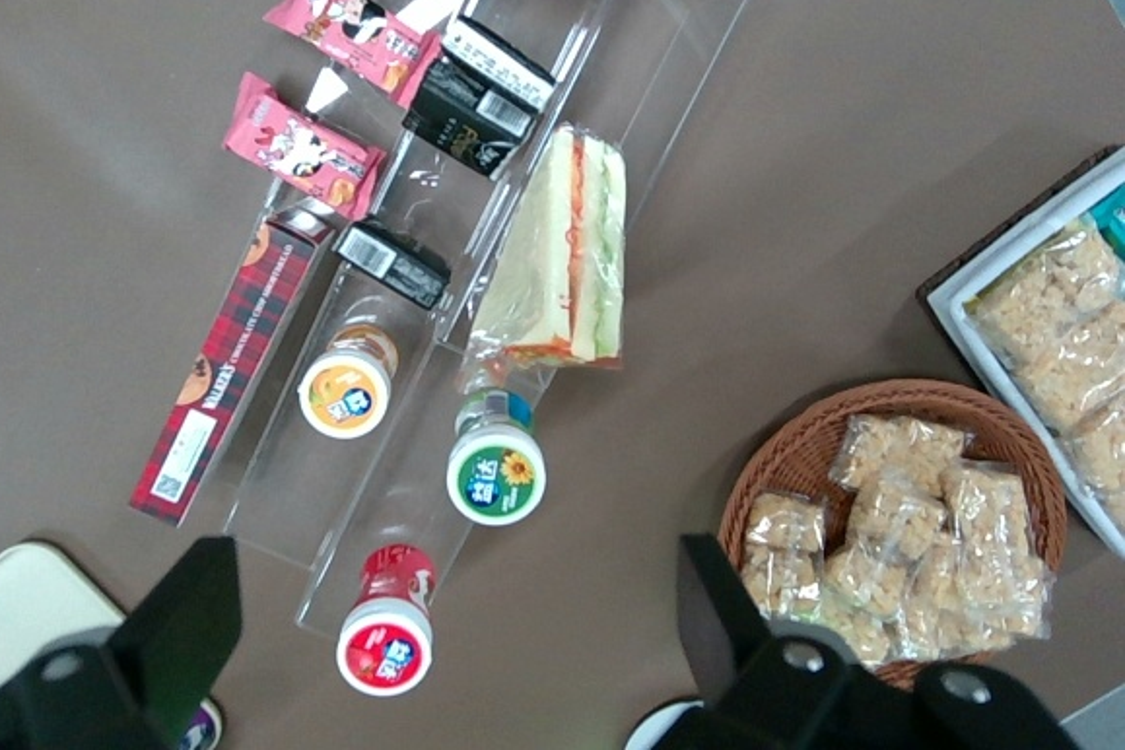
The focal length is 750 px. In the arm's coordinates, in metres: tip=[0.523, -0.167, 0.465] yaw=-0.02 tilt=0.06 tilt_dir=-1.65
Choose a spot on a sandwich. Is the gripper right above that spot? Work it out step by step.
Sandwich: pixel (552, 302)
Where the gripper would land: (499, 282)
Gap right in the picture ~ 0.029 m
Gap up in the picture ~ 0.003 m
Picture right, in the arm's axes = (cos(yaw), sin(yaw)) = (cos(-0.02), sin(-0.02)) = (1.000, -0.020)
Picture up, in the arm's axes = (-sin(yaw), cos(yaw)) = (0.020, 1.000)
Move = gap right * picture right + gap up * picture up = 0.029 * (1.000, -0.020) + 0.003 * (0.020, 1.000) = (0.029, 0.002) m
Target = tip + move = (0.523, -0.167) + (0.029, 0.002) = (0.552, -0.165) m
Length of the move = sqrt(0.029**2 + 0.002**2) = 0.029 m
Lined up (within 0.02 m)? 0.029 >= 0.02, so no
